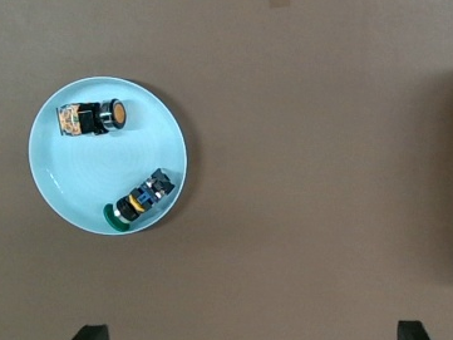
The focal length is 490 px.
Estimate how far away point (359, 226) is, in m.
0.57
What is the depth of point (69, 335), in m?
0.61
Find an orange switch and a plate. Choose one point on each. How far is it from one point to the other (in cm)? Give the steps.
Orange switch: at (92, 119), depth ≈ 53.5 cm
Plate: at (72, 173), depth ≈ 57.7 cm
Offset across the image ≈ 7.4 cm
Depth offset = 57.7 - 53.5 = 4.2 cm
Total distance = sqrt(offset across the image^2 + depth offset^2) = sqrt(7.4^2 + 4.2^2) = 8.5 cm
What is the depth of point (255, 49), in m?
0.55
